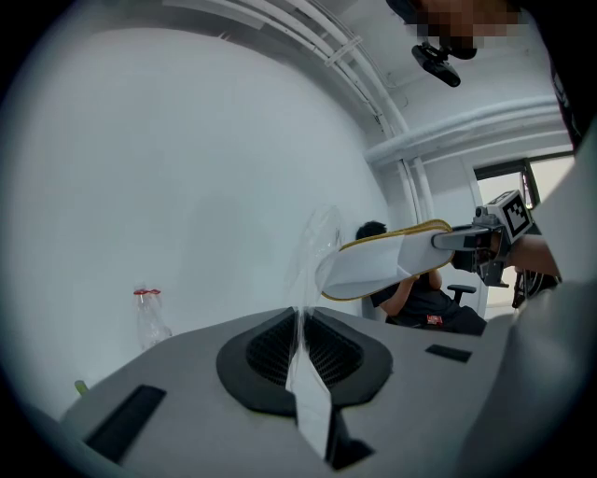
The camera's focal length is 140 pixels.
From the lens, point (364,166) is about 133.1 cm away.
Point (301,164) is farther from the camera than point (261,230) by 18.7 cm.
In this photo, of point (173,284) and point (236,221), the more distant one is point (236,221).
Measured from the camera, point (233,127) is 45.8 cm away.
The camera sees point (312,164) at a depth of 75.3 cm.
